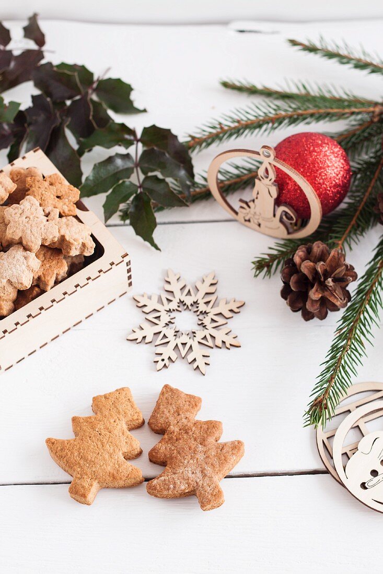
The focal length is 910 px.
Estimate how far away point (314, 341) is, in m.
0.64
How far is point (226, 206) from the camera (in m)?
0.68
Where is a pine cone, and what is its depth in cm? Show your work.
Pixel: (316, 280)
Edge pixels: (303, 318), (328, 248)
Size in the image = sqrt((328 - 303)^2 + (318 - 248)^2) = 74 px
Actual size: about 5.0 cm
Depth = focal length * actual size / size in the image = 910 * 5.0 / 74 = 61.5 cm
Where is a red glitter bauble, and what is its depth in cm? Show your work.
Pixel: (314, 170)
Edge pixels: (304, 132), (324, 214)
Size in the image = sqrt((324 - 304)^2 + (214 - 132)^2) = 84 px
Actual size: about 5.8 cm
Depth = focal length * actual size / size in the image = 910 * 5.8 / 84 = 62.8 cm
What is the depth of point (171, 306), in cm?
64.7
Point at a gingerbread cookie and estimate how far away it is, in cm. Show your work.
Pixel: (189, 451)
Edge pixels: (166, 384), (210, 510)
Size in the image = sqrt((210 - 166)^2 + (510 - 384)^2) = 133 px
Actual size: about 8.4 cm
Depth = focal length * actual size / size in the image = 910 * 8.4 / 133 = 57.5 cm
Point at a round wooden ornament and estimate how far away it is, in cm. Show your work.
Pixel: (266, 196)
Edge pixels: (215, 159), (314, 230)
Size in the image = sqrt((314 - 215)^2 + (230 - 159)^2) = 122 px
Actual size: about 8.7 cm
Depth = focal length * actual size / size in the image = 910 * 8.7 / 122 = 64.9 cm
